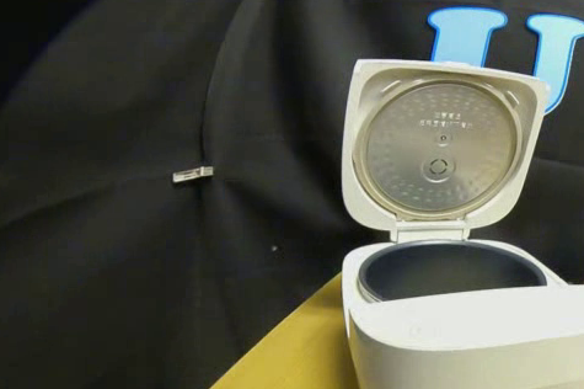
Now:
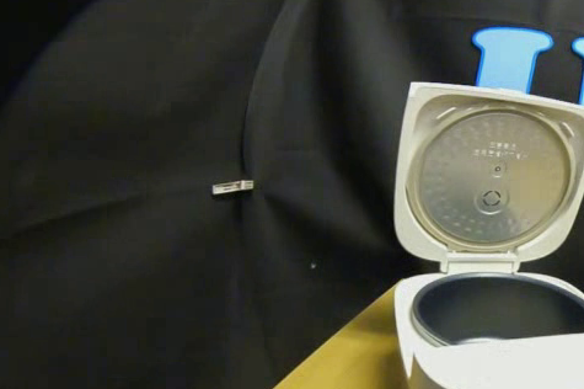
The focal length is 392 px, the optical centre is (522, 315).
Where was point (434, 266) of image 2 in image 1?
[384, 236]
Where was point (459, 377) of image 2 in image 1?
[393, 328]
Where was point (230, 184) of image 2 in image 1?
[190, 171]
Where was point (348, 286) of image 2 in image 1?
[307, 266]
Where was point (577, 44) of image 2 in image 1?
[532, 21]
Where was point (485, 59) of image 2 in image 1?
[439, 38]
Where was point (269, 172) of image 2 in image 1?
[229, 158]
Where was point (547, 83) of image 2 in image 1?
[501, 58]
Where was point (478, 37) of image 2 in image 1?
[434, 17]
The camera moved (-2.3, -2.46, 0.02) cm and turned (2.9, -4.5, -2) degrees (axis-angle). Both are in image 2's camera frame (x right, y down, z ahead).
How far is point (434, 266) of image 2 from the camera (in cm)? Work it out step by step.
Match in image 1: (384, 236)
Lens distortion: too large to triangulate
Depth ≈ 82.8 cm
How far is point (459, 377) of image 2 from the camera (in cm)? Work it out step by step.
Match in image 1: (393, 328)
Lens distortion: too large to triangulate
Depth ≈ 24.4 cm
